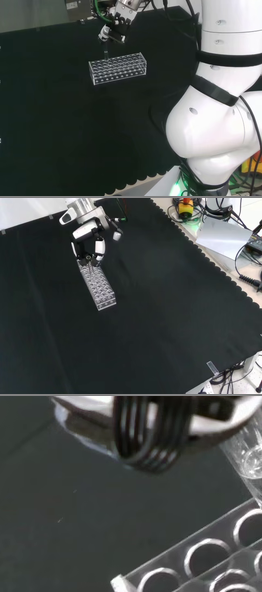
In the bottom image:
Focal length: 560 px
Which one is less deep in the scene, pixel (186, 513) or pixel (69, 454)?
Pixel (186, 513)
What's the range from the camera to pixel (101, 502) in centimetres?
37.0 cm
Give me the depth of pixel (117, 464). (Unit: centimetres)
38.0 cm
